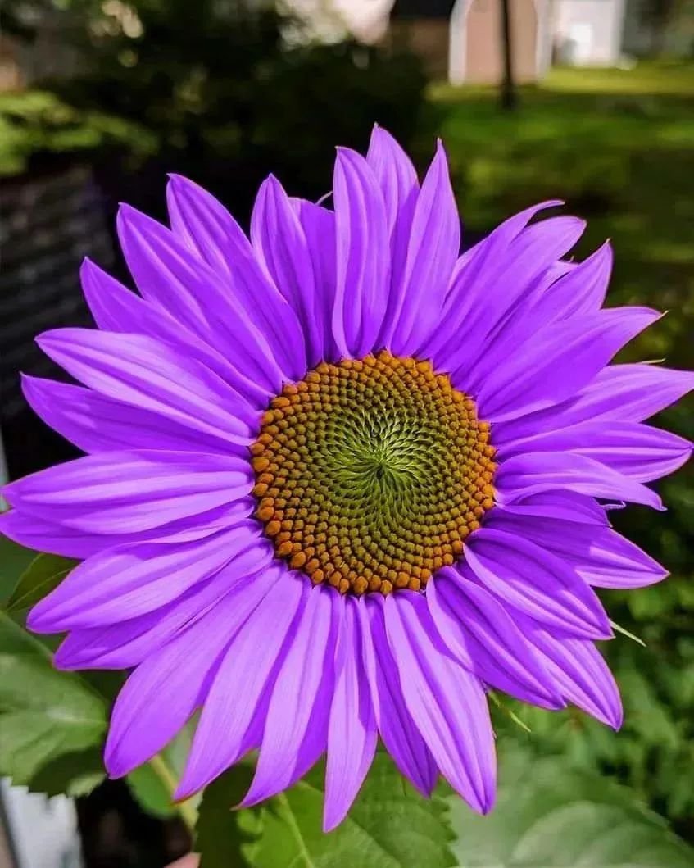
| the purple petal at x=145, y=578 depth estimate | 329 millimetres. |
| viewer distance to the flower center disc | 365 millimetres. |
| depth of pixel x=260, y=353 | 344 millimetres. |
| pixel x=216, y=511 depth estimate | 350 millimetres. |
